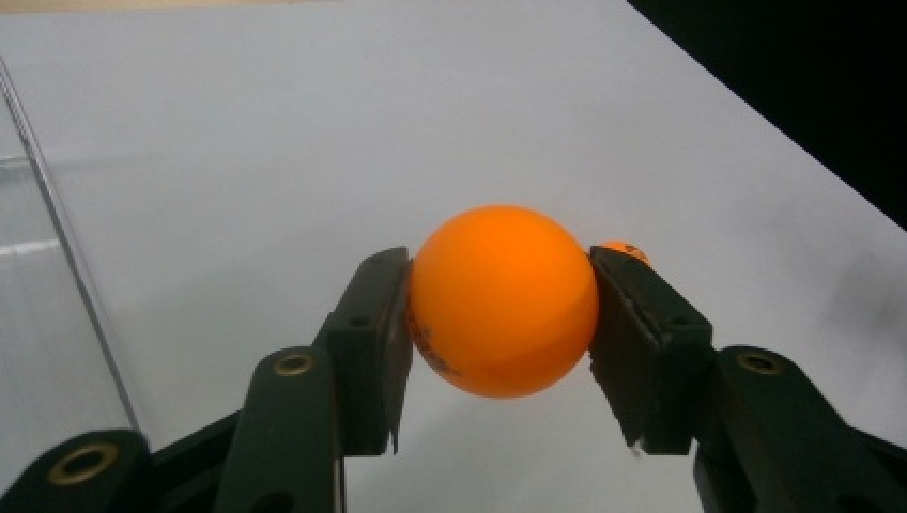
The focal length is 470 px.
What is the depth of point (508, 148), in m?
0.316
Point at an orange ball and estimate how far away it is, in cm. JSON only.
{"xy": [501, 278], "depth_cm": 7.2}
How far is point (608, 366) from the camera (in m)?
0.081
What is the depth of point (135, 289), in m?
0.186
